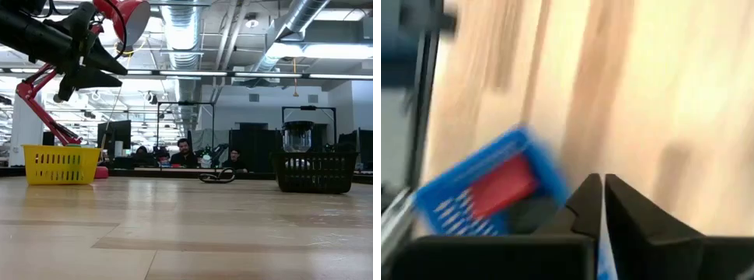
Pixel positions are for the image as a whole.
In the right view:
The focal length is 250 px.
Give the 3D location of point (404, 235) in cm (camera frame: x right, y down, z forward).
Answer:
(-16.7, 9.7, 26.4)

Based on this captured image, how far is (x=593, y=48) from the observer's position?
22.3 centimetres

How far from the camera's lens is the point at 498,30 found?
239mm

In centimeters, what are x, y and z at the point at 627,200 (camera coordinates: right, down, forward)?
(1.9, 1.9, 7.8)

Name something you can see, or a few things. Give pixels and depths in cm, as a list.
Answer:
- red block [499, 189]: 22.5 cm

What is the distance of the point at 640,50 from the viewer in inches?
8.50

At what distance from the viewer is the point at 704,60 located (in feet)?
0.678

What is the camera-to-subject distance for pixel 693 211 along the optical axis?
219mm

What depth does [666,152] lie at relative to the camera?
0.219 m

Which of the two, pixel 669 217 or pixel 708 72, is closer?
pixel 669 217

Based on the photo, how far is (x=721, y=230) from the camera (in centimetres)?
21.5

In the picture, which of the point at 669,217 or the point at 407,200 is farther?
the point at 407,200

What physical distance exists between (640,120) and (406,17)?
0.242 m

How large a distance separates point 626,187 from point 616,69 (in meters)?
0.156

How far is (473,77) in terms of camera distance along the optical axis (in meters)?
0.248

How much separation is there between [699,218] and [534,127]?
0.170m

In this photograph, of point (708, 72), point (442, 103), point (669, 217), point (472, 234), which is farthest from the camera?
point (442, 103)

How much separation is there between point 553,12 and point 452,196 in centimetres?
18.6
